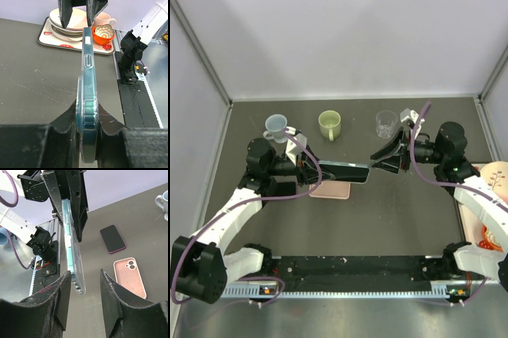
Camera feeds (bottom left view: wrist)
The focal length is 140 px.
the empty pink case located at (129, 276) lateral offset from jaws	Right 13.4 cm
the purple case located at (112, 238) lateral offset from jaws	Right 10.2 cm
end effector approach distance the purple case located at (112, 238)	33.2 cm
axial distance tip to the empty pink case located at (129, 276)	14.9 cm
